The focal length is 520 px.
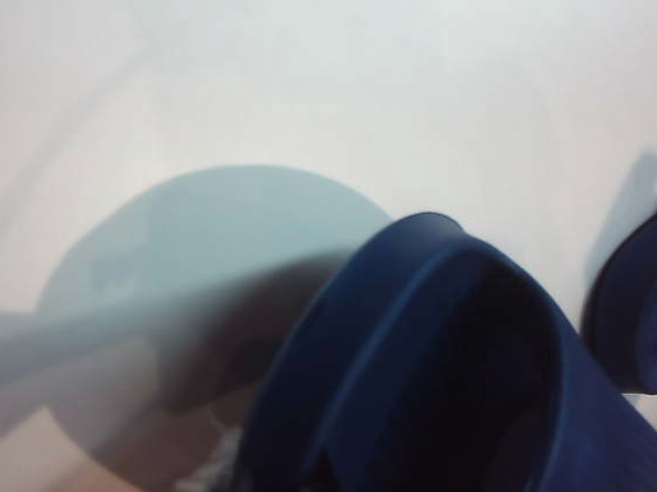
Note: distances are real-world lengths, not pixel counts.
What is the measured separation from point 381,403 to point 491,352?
0.126ft

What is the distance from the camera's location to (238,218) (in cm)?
15.2

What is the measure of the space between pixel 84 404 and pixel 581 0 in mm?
243

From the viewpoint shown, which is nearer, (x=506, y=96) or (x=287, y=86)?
(x=287, y=86)

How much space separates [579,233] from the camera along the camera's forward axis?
26.1 centimetres

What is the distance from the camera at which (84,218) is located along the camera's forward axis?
12.8 centimetres

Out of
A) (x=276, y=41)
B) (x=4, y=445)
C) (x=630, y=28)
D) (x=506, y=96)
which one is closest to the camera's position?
(x=4, y=445)

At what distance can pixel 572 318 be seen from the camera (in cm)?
27.1

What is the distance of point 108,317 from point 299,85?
8.4cm

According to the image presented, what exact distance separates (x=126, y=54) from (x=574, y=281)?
0.756 ft

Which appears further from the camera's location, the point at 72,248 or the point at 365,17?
the point at 365,17

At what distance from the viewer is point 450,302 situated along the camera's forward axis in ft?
0.502

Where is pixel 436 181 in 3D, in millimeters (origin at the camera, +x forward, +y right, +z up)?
(197, 40, 24)

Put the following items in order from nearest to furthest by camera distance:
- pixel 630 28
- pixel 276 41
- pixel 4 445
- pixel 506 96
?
pixel 4 445 → pixel 276 41 → pixel 506 96 → pixel 630 28

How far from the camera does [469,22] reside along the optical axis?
0.628ft

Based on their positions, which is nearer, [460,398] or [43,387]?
[43,387]

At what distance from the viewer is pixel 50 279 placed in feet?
0.413

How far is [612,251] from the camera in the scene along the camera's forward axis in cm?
28.3

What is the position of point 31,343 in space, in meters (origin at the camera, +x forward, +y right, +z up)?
(0.126, -0.071, -0.023)

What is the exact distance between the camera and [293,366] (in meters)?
0.099

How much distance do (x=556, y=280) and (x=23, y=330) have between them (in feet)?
0.742

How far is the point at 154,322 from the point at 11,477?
1.95 inches

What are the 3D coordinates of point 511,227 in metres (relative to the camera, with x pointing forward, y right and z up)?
(0.229, 0.080, 0.008)
